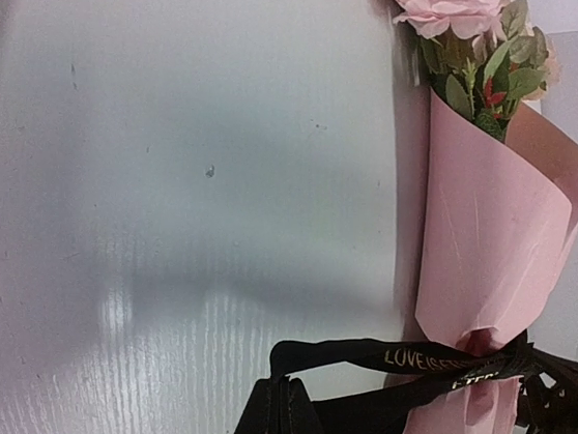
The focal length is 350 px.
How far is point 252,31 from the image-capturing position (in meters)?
0.137

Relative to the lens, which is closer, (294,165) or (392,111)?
(294,165)

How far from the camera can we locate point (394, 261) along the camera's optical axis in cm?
22.0

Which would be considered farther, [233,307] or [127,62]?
[233,307]

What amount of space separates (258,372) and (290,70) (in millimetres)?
139

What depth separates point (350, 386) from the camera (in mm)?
200

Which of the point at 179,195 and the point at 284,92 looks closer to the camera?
the point at 179,195

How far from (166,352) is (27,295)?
5.6 cm

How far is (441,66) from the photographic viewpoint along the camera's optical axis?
0.643 feet

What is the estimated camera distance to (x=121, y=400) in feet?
0.363

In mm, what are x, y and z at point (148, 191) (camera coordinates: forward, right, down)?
(115, -48, -9)

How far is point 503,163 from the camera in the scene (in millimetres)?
165

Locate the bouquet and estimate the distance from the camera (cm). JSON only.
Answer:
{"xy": [478, 281], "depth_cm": 18.0}

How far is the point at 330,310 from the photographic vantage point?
18.2 centimetres

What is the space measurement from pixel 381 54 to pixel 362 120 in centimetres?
5.1

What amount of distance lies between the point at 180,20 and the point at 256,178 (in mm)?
71

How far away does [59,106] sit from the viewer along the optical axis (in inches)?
3.62

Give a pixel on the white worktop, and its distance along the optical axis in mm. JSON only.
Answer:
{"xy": [189, 176], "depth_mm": 125}

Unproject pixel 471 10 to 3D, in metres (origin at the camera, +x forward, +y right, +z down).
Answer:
(0.159, 0.105, -0.117)

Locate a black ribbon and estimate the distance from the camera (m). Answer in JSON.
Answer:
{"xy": [426, 357], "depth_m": 0.174}
